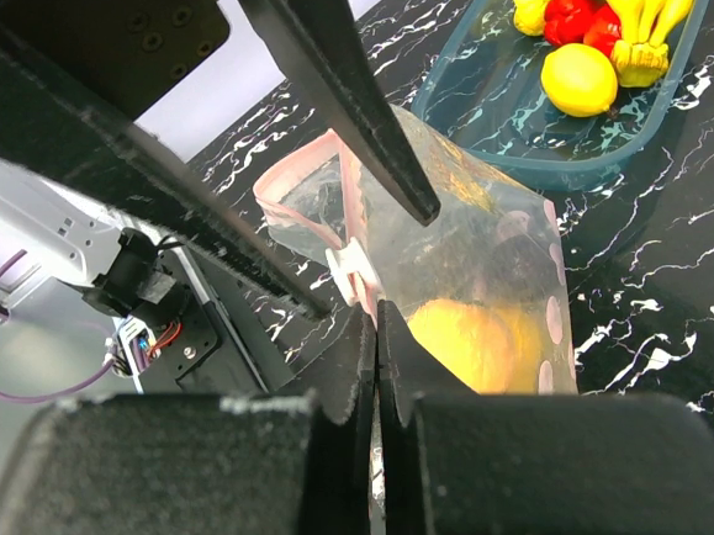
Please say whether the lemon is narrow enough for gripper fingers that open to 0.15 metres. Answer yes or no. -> Yes.
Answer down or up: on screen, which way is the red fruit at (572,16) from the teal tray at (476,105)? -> Up.
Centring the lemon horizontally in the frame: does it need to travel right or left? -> Left.
